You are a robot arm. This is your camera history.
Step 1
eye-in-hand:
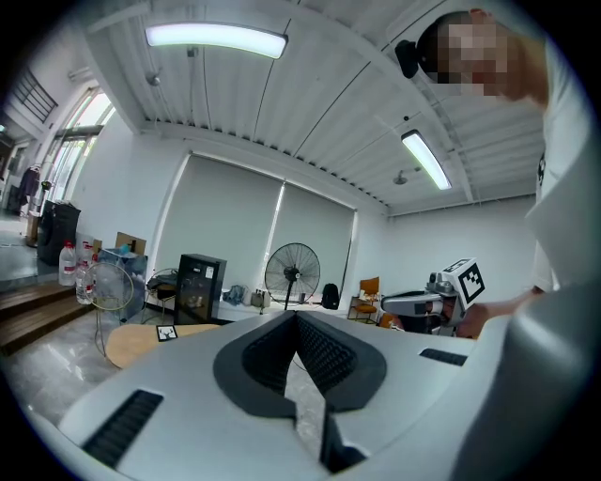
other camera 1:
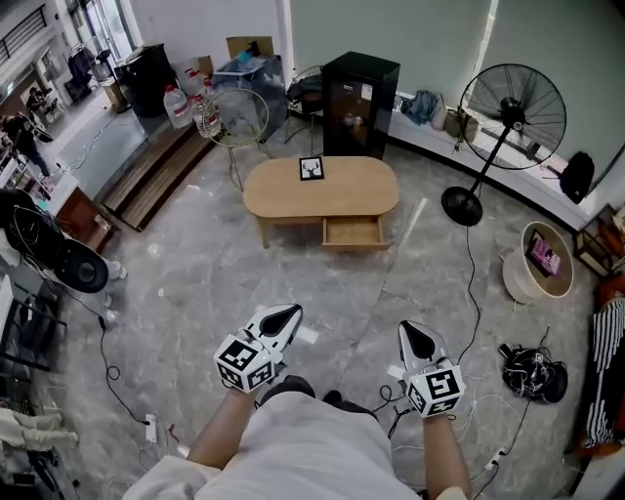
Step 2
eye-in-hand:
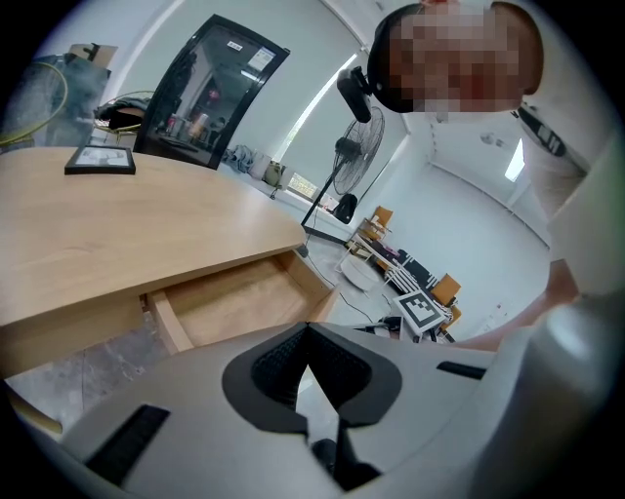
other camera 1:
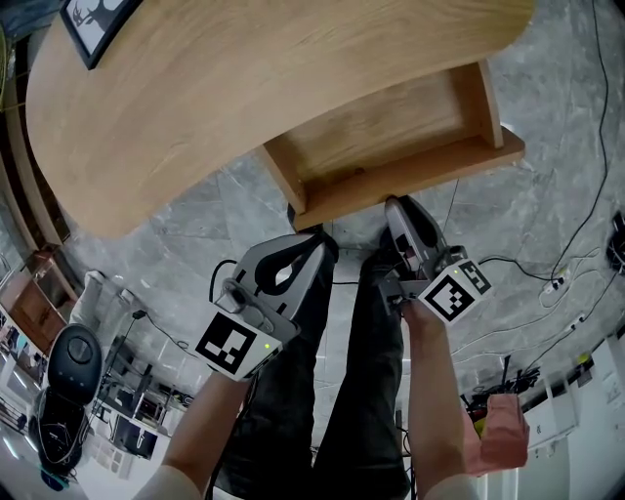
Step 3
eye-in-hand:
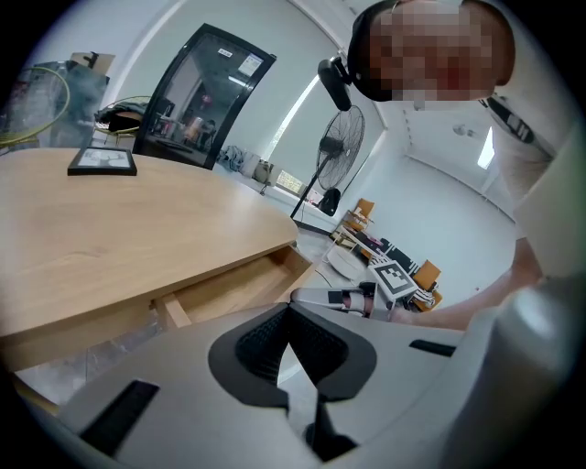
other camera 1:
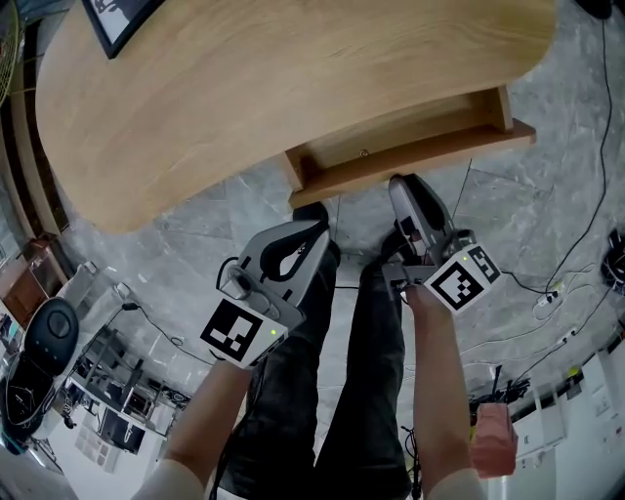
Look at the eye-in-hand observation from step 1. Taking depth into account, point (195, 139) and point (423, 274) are 4.31m apart.
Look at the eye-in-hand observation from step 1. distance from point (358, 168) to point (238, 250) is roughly 2.19m
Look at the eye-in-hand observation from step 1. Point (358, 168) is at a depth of 1.95m.
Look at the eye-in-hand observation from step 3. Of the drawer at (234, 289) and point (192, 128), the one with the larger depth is point (192, 128).
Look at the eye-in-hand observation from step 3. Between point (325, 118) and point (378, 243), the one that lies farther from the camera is point (325, 118).
